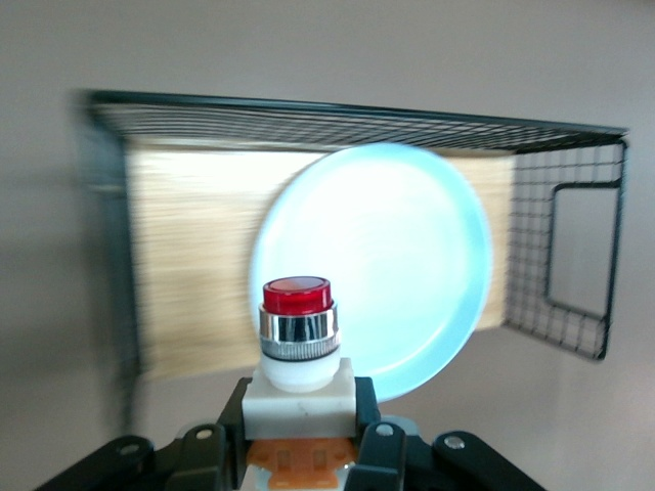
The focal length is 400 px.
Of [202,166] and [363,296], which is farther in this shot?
[363,296]

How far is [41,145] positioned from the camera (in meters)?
0.343

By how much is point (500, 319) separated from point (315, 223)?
0.212 m

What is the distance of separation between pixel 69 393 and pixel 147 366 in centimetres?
19.7

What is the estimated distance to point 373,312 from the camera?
1.024 ft

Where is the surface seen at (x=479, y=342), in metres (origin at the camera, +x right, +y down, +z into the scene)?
(0.209, 0.130, 0.555)

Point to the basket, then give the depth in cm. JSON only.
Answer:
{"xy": [572, 265], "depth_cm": 58.6}

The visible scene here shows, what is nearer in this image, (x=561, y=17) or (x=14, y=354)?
(x=14, y=354)

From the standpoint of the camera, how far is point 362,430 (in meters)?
0.122

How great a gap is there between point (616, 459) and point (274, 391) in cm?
86.7

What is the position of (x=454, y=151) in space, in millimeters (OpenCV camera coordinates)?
(102, -81, 325)

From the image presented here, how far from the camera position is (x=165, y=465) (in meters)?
0.109

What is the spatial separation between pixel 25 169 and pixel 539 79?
59.4 centimetres

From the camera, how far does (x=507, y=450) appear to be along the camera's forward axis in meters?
0.611

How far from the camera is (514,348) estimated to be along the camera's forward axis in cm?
58.2

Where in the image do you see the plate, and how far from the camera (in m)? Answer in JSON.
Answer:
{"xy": [389, 257], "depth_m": 0.311}

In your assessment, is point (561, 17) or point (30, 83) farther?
point (561, 17)

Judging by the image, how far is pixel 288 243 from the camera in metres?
0.274

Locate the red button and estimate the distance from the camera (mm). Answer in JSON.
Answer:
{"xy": [297, 325], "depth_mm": 130}

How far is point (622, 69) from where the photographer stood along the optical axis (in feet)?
1.883
